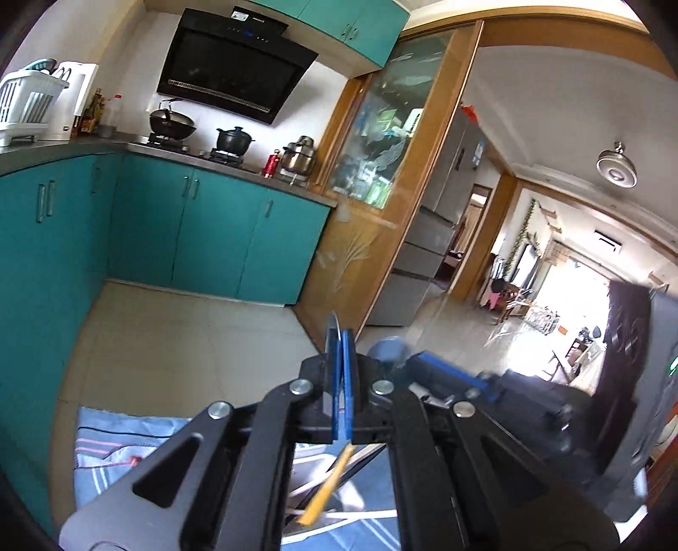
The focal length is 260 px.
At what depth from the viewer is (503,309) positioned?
12.298 ft

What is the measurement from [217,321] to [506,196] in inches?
171.06

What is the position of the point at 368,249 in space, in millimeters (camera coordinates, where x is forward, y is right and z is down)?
(1286, 141, -103)

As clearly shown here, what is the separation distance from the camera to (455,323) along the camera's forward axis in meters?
2.924

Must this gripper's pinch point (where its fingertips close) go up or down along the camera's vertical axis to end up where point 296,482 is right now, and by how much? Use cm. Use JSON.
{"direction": "down", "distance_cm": 15.8}

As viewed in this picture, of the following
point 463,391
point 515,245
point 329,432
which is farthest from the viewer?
point 515,245

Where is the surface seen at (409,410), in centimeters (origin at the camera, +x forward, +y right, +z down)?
(6.9, 2.1, 4.3)

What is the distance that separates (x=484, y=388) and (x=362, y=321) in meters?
1.128

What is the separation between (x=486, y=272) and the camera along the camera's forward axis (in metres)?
3.898

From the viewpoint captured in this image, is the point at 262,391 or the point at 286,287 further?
the point at 286,287

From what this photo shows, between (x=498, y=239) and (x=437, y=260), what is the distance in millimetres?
2580

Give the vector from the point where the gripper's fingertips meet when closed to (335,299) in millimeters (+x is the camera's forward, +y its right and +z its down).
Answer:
(1308, -25, 129)

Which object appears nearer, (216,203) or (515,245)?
(216,203)

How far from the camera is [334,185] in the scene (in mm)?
1671

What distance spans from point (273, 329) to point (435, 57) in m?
1.841

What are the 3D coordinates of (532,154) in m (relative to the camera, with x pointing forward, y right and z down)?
(2.617, 2.669, -1.604)

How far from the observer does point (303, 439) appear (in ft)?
0.222

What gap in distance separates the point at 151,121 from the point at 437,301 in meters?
3.706

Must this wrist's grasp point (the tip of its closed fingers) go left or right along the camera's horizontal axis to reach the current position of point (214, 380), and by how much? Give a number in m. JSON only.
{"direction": "left", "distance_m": 0.521}

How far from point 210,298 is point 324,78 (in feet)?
5.811

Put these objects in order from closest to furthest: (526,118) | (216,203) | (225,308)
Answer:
(216,203) → (225,308) → (526,118)

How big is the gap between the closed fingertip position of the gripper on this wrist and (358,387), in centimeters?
4.7

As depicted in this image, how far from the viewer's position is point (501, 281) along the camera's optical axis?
3.700 metres

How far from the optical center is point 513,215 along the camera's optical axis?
3718 millimetres

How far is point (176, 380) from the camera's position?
2.670 ft

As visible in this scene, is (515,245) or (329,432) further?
(515,245)

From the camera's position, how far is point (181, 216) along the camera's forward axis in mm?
1155
